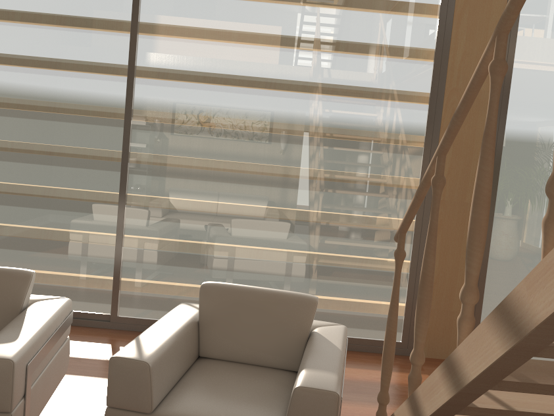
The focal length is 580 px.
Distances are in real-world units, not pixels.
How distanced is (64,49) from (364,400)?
3089 millimetres

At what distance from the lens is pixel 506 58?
414cm

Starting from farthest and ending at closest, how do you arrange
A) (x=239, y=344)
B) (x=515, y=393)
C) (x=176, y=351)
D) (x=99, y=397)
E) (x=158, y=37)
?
(x=158, y=37) → (x=99, y=397) → (x=239, y=344) → (x=176, y=351) → (x=515, y=393)

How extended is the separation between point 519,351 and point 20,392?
1771 mm

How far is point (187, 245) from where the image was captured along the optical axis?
4219 millimetres

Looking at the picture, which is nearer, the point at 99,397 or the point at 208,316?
the point at 208,316

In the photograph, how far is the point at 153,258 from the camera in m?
4.22

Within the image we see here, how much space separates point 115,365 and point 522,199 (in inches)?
126

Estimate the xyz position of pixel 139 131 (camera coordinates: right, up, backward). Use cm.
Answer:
(-98, 54, -413)

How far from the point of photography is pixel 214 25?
407cm

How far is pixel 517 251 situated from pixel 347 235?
49.1 inches

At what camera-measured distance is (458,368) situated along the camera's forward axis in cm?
164

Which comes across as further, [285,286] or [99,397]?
[285,286]

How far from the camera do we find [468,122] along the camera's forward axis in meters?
4.18

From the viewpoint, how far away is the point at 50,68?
13.4 feet

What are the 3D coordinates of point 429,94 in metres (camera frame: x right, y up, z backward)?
(1.08, 0.80, -4.15)

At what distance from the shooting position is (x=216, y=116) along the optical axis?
4.13 m

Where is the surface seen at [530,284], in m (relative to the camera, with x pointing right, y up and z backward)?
(0.54, -0.16, -1.27)

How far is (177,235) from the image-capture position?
13.8 ft

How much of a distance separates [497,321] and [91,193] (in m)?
3.36

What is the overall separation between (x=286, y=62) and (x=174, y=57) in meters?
0.79

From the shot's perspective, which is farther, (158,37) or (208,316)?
(158,37)

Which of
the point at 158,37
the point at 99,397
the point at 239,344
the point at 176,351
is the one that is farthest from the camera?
the point at 158,37
